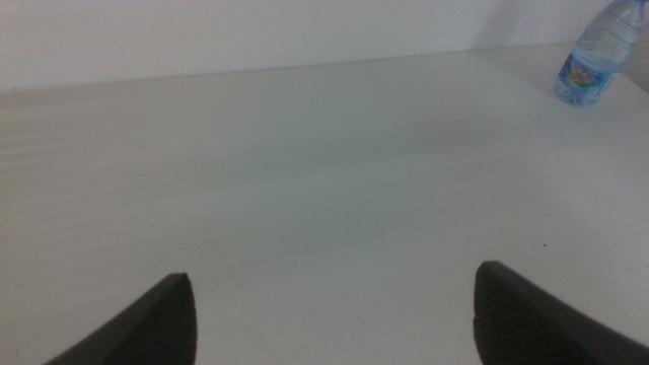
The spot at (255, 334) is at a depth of 35.7 cm.
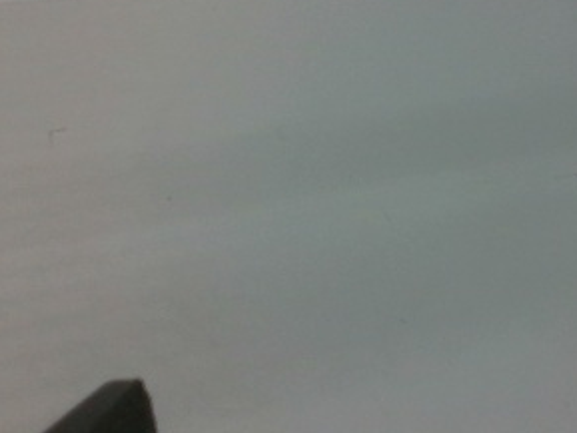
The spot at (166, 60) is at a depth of 57.3 cm.
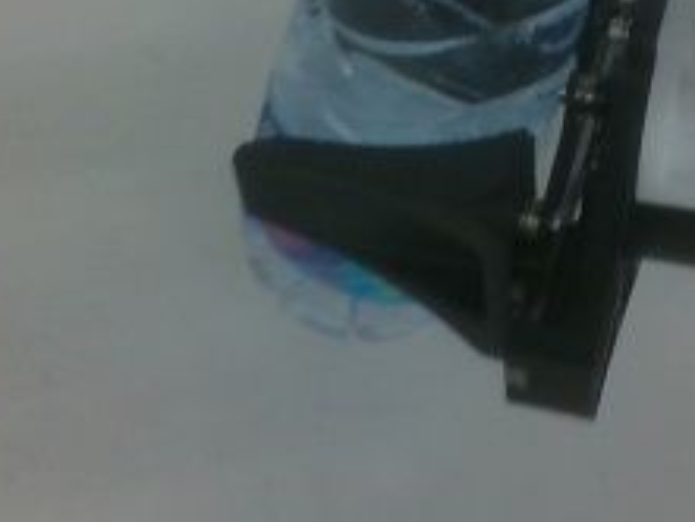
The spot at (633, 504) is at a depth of 39.9 cm.
